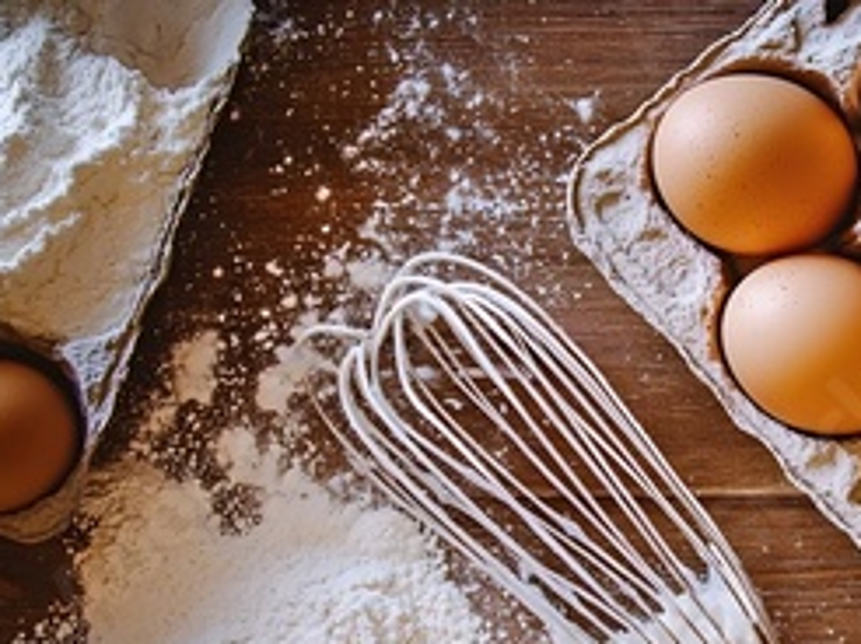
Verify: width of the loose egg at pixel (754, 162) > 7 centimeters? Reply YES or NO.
NO
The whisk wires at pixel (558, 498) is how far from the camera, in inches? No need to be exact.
Approximately 23 inches
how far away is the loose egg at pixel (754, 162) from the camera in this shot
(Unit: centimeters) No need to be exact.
Approximately 54 centimeters
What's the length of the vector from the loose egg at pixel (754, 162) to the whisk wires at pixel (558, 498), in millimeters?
Approximately 102 millimeters
